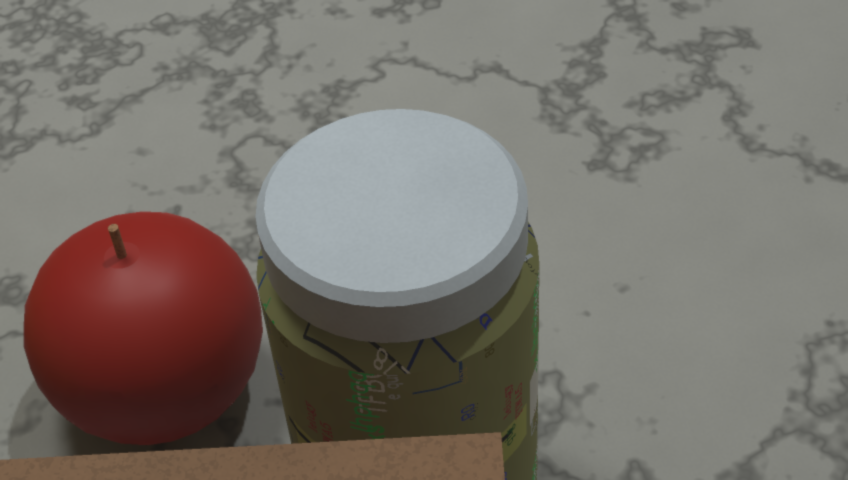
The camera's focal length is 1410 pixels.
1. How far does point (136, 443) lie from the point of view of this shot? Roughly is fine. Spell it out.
three hundred sixty-five millimetres
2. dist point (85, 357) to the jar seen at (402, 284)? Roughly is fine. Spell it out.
one hundred twelve millimetres
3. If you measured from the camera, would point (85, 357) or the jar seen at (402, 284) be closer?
the jar seen at (402, 284)
